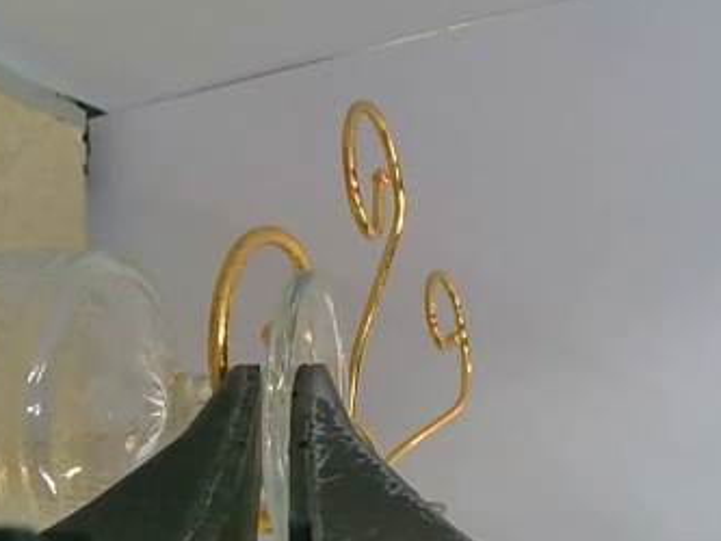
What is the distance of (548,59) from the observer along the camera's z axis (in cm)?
64.4

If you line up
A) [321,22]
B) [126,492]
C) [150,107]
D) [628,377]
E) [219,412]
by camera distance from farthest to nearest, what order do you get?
[150,107], [321,22], [628,377], [219,412], [126,492]

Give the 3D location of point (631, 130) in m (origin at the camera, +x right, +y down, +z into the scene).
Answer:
(0.197, -0.102, 0.619)

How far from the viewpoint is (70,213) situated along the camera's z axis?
668 millimetres

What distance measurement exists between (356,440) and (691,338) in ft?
1.749

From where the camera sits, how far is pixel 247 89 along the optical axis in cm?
71.2

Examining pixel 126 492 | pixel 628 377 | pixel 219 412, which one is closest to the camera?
pixel 126 492

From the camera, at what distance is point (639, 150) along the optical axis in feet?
2.020

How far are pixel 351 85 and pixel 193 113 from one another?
143mm

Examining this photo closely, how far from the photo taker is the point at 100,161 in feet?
2.425

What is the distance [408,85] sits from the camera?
673 millimetres

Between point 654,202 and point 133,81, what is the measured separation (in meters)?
0.424

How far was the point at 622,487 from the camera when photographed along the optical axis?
58.3cm

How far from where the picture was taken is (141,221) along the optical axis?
71.8cm

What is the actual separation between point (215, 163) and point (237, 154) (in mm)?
21

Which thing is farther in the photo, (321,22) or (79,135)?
(79,135)

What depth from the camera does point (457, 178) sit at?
65.0 cm

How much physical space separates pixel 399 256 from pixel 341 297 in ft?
0.182

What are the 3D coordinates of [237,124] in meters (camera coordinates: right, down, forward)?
(-0.105, -0.124, 0.709)

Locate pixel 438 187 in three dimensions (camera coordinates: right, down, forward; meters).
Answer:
(0.059, -0.065, 0.653)

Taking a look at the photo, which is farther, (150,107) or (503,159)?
(150,107)

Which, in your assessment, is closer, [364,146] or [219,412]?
[219,412]

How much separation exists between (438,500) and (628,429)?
0.143 m
